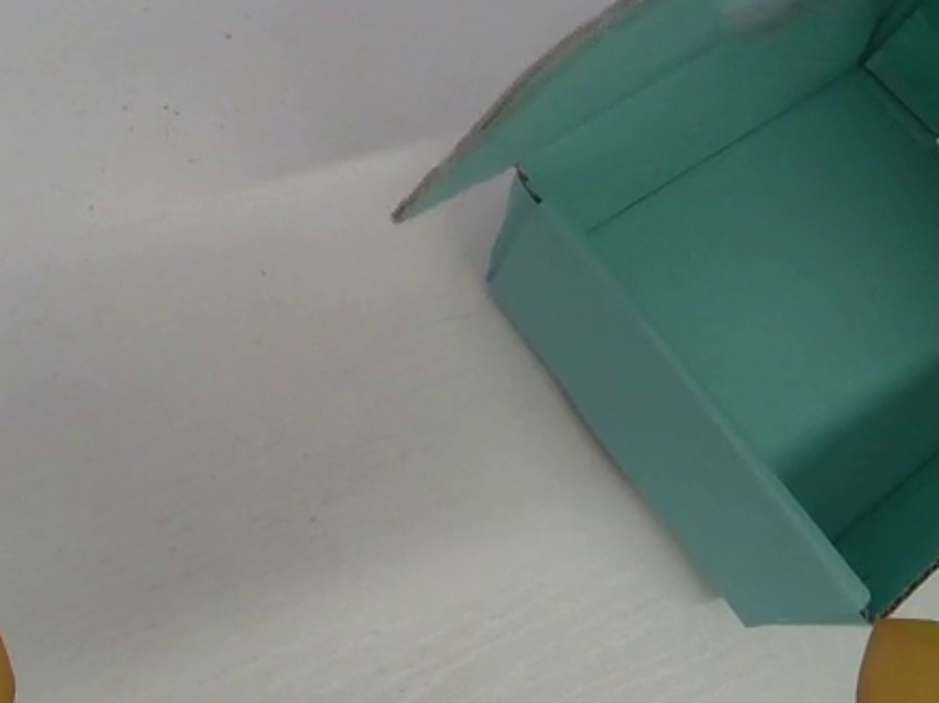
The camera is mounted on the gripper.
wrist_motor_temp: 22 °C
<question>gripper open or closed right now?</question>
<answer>It's open, with the fingertips far apart at the bottom corners.</answer>
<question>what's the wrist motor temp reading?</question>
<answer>22 °C</answer>
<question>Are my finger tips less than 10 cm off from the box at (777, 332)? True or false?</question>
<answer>false</answer>
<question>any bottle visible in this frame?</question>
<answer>No, no bottle.</answer>
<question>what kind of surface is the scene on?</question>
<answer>A plain white surface</answer>
